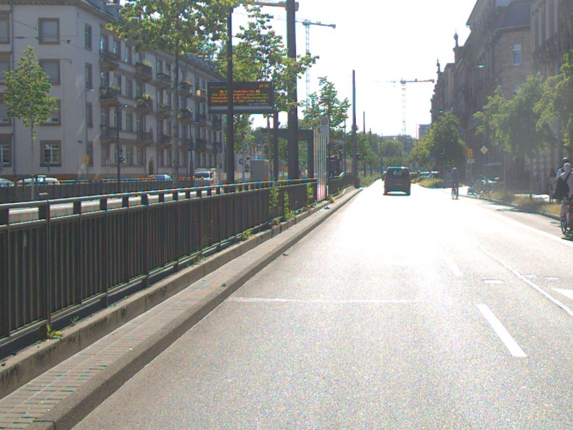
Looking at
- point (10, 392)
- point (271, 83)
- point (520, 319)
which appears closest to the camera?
point (10, 392)

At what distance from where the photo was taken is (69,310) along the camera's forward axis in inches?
283

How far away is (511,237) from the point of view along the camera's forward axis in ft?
68.0

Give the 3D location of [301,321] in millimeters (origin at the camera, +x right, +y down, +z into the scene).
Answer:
(157, 1039, 9277)

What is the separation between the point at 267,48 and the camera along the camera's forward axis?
25.3 meters

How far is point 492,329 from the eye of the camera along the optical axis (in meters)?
8.79

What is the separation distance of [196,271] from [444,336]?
157 inches

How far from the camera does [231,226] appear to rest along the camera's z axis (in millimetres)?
14780

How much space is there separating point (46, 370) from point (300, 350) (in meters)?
2.27

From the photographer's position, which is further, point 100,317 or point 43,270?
point 100,317

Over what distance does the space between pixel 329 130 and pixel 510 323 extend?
33.9 m

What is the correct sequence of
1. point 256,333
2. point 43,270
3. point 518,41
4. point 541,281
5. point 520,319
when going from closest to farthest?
1. point 43,270
2. point 256,333
3. point 520,319
4. point 541,281
5. point 518,41

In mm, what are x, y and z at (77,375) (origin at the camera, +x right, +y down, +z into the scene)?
(-1430, 1052, 6421)

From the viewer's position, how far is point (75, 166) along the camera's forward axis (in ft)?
248

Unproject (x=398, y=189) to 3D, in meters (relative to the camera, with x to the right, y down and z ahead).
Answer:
(7.37, -1.62, 58.78)

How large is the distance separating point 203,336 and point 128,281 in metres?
0.93

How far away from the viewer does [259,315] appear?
31.4 feet

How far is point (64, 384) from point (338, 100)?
134 feet

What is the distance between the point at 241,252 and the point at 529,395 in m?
9.05

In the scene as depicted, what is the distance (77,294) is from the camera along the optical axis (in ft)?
24.3

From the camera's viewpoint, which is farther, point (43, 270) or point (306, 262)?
point (306, 262)

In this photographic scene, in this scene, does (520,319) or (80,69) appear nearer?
(520,319)

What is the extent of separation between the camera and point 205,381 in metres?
6.75
